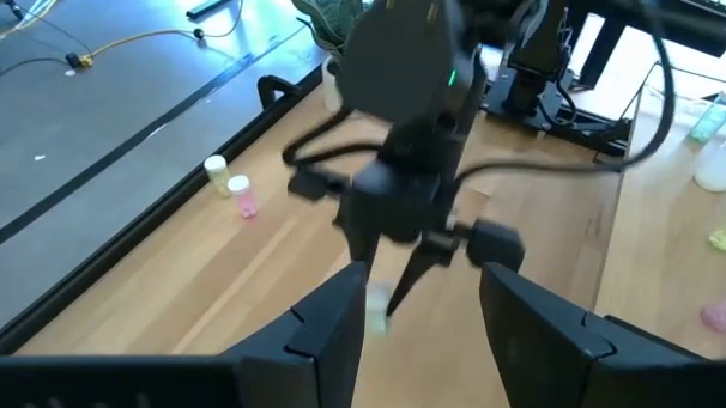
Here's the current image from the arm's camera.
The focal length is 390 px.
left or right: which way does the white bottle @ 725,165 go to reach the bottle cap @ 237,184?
left
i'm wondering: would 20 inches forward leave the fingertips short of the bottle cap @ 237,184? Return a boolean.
false
